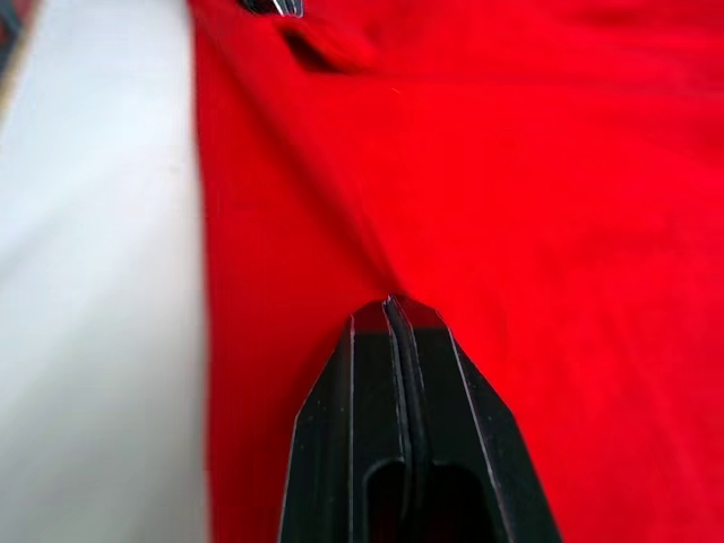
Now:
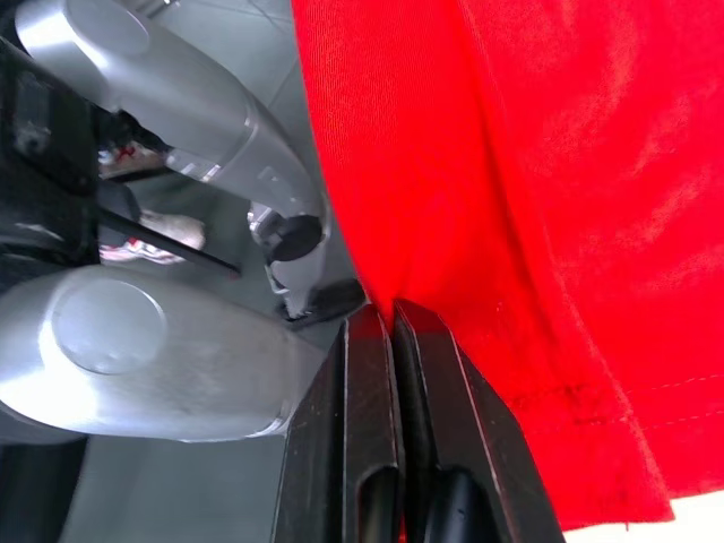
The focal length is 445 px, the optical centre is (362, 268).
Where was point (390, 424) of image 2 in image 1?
on the gripper
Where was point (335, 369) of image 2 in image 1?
on the gripper
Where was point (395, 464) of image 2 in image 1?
on the gripper
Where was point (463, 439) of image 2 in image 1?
on the gripper
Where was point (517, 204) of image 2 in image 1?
moved
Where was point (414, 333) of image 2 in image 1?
on the gripper
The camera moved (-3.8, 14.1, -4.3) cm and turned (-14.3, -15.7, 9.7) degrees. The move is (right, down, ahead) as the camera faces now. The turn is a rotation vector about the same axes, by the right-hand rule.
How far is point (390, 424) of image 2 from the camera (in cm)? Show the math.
Same point in image 1: it moves with the camera, so can't triangulate
Estimated depth: about 6.2 cm
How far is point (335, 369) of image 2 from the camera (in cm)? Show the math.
Same point in image 1: it moves with the camera, so can't triangulate
Estimated depth: about 7.2 cm
